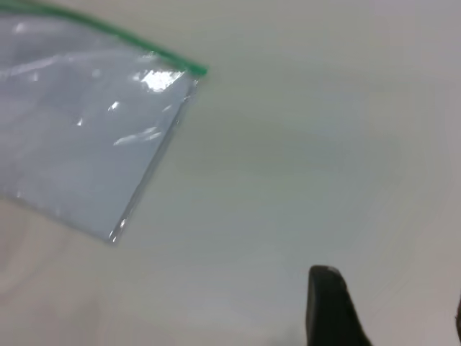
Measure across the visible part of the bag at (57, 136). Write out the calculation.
True size ~ 23.1 cm
Endpoints: (26, 205), (108, 24)
Size in the image = sqrt((108 - 26)**2 + (205 - 24)**2) = 199 px
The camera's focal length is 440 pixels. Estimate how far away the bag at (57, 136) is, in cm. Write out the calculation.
Depth = focal length * true size / size in the image = 440 * 23.1 / 199 = 51.1 cm
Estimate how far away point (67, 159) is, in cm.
46.4
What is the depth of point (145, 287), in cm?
41.3
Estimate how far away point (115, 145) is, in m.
0.468
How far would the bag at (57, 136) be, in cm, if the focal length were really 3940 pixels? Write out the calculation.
Depth = focal length * true size / size in the image = 3940 * 23.1 / 199 = 457.4 cm
